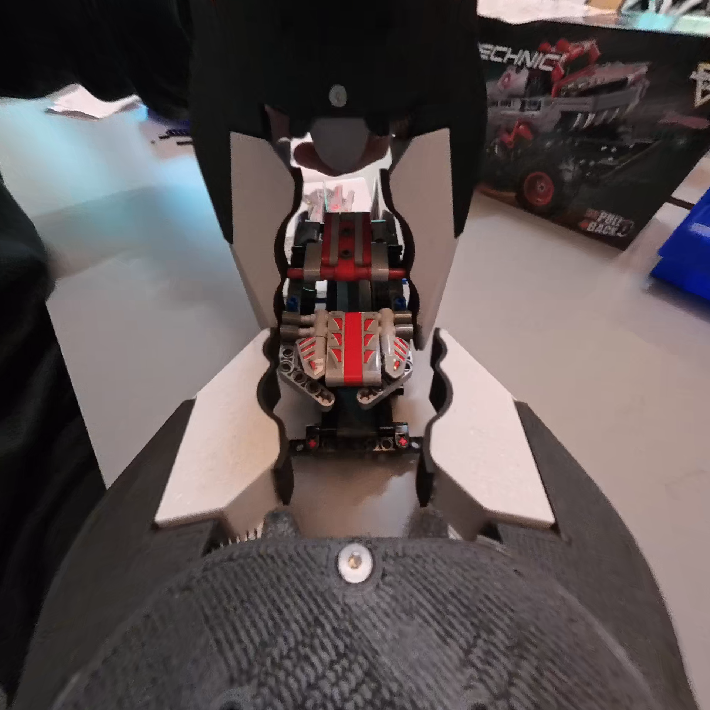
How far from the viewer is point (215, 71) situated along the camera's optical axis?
0.325ft

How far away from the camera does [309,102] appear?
0.10 metres

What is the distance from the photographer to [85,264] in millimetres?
284

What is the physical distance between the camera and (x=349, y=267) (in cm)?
14.3

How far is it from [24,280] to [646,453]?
1.487 ft

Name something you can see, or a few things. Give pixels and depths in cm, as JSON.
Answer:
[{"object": "table", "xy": [557, 365], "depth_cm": 21.2}]

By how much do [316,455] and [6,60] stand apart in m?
0.32

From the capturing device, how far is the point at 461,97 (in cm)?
10.5

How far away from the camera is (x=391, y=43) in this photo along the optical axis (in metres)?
0.09

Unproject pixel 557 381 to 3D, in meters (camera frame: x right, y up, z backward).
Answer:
(0.139, -0.018, -0.205)

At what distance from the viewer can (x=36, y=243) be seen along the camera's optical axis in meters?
0.26

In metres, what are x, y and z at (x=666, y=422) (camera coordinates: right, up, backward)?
(0.195, -0.042, -0.186)

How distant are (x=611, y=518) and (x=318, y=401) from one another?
0.330 feet

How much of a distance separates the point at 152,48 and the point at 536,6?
1.107 feet

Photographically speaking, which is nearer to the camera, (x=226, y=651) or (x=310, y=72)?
(x=226, y=651)

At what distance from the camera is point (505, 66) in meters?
0.28

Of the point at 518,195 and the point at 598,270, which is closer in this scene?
the point at 598,270
